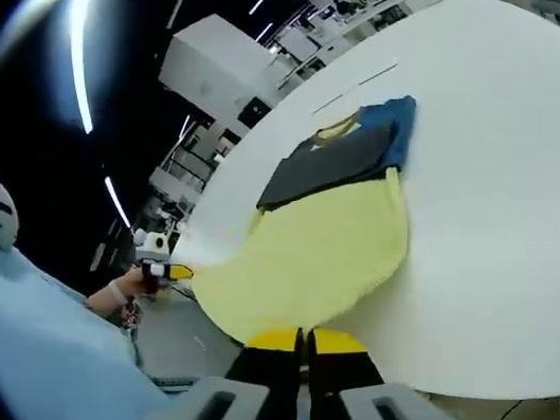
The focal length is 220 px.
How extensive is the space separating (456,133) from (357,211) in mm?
150

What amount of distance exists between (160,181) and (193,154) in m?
1.203

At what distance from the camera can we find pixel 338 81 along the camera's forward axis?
630 mm

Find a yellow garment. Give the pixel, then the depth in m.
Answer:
(322, 258), 0.203 m

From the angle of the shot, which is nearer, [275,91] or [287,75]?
[287,75]

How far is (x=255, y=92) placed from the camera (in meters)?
2.576

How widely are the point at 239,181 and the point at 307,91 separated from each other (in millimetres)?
499

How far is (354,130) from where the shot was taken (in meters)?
0.341

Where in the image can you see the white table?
[512, 142]

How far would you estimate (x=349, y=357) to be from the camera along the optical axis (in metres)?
0.073

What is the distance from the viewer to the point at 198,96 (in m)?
2.932

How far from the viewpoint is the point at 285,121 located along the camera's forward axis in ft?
2.794

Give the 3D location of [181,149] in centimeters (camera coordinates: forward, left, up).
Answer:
(554.3, 270.8, 165.9)

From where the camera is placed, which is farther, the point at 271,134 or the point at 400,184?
the point at 271,134

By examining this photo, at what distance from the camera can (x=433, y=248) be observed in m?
0.150

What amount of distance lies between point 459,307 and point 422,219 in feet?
0.293

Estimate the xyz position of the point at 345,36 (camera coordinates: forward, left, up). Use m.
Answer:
(1.688, -0.604, 1.782)

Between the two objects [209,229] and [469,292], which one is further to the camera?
[209,229]

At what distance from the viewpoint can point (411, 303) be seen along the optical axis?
0.141 metres
